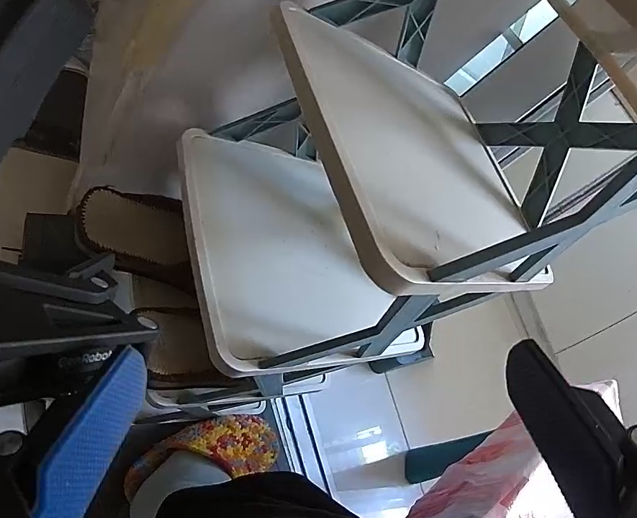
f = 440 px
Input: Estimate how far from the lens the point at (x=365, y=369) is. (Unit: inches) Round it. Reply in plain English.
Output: In this image, the depth of the point at (x=365, y=369) is roughly 36 in.
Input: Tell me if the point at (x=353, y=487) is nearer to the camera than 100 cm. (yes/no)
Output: Yes
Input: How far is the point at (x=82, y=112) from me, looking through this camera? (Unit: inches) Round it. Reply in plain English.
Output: Along the camera's viewing axis, the point at (x=82, y=112) is 28 in out.
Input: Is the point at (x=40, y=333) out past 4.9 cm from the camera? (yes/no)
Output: Yes
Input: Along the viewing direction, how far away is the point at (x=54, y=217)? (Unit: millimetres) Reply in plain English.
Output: From where the picture was taken, the point at (x=54, y=217) is about 510 mm away.
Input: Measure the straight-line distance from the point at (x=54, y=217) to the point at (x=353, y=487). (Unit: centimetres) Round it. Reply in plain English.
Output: The actual distance between the point at (x=54, y=217) and the point at (x=353, y=487) is close to 66 cm.
